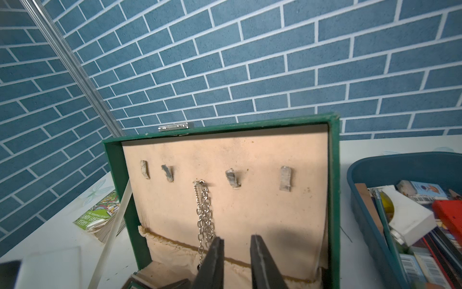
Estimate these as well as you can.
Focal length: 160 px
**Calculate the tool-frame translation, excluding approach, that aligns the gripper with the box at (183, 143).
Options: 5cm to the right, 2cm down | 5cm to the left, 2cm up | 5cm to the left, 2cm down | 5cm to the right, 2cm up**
5cm to the left, 2cm up

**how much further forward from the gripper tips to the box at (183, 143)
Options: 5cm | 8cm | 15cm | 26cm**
8cm

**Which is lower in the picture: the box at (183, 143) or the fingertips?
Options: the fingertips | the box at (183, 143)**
the fingertips

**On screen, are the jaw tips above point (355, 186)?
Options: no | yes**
no

